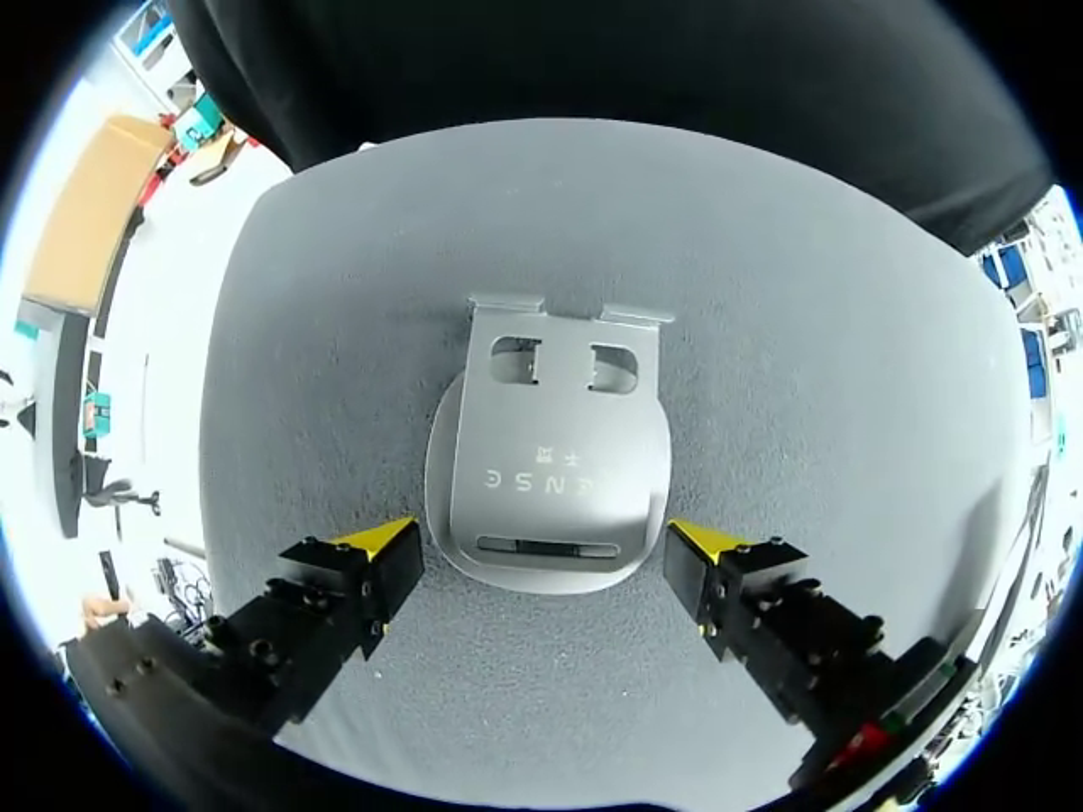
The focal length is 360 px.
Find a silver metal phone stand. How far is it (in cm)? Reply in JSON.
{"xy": [545, 467], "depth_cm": 10.0}
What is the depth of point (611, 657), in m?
0.11
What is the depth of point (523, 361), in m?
0.11
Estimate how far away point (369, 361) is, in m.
0.12
